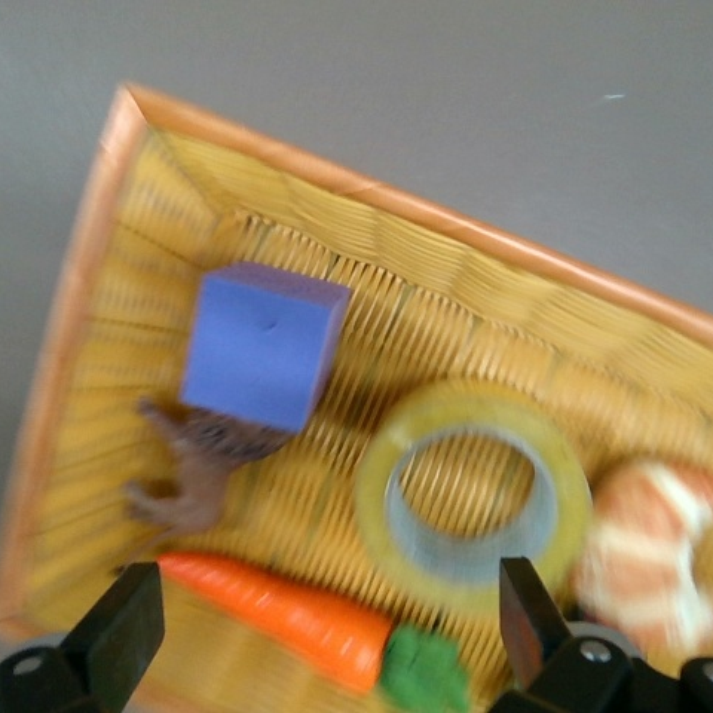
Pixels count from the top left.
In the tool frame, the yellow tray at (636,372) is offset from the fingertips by 147 mm to the right, 38 mm up and 130 mm forward.
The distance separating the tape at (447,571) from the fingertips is 149 mm.
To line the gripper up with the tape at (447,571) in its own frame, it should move 52 mm to the right and 64 mm down.
